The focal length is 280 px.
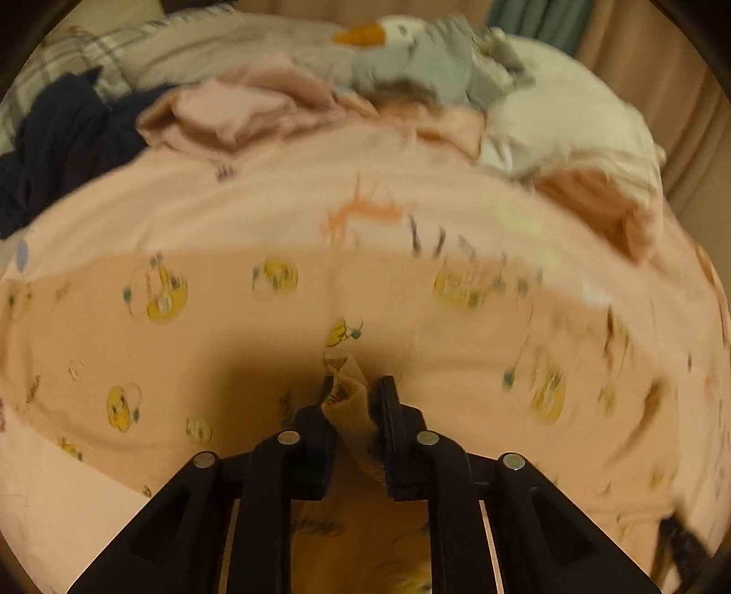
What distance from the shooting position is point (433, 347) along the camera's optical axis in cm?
14.6

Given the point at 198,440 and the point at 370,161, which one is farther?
the point at 370,161

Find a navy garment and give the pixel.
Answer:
[60,136]

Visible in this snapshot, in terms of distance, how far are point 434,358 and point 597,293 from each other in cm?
20.2

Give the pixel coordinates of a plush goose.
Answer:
(365,32)

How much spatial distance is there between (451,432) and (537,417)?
0.188 ft

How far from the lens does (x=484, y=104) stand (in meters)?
0.272

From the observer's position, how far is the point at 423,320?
0.154 metres

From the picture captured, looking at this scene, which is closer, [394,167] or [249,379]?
[249,379]

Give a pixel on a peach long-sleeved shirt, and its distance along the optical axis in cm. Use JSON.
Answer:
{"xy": [182, 347], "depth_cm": 12.1}

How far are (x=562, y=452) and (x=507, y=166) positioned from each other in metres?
0.285

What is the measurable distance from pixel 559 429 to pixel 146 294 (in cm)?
25.8

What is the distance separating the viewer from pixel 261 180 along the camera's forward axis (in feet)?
0.634

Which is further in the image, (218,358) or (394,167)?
(394,167)

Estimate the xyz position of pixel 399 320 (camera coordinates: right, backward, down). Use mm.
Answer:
(19, -152, 4)

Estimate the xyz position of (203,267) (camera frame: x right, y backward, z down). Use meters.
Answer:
(-0.097, -0.147, -0.028)

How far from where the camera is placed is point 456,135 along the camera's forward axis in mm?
275

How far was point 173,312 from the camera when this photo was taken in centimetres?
12.9

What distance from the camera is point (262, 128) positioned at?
213 millimetres

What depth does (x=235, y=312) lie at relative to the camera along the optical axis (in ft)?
0.451
